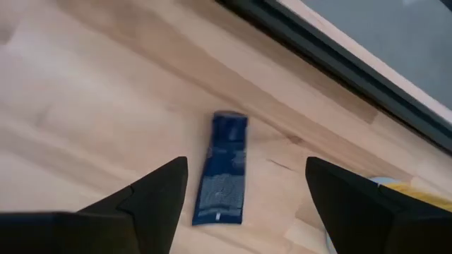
Question: How wide should I open the fingers to get around the dark blue flat tube seen at [222, 168]? (in cm) Reply in plain English.
Answer: Roughly 3.3 centimetres.

Question: Guess how far the dark blue flat tube seen at [222, 168] is from the lens. (in cm) Reply in plain English.
Answer: 18.1 centimetres from the camera.

